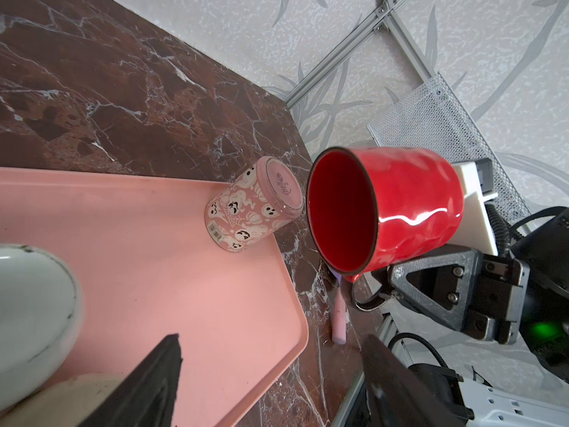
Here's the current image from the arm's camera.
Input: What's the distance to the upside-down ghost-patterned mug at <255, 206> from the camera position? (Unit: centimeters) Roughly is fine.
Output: 29 centimeters.
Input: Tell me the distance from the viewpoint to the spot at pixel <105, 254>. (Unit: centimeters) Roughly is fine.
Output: 22 centimeters.
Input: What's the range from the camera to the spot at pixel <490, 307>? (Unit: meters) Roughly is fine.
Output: 0.20 meters.
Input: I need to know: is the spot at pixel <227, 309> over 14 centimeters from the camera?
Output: Yes.
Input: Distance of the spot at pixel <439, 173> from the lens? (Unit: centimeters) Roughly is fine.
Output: 17 centimeters.
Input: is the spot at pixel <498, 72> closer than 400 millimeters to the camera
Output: No.
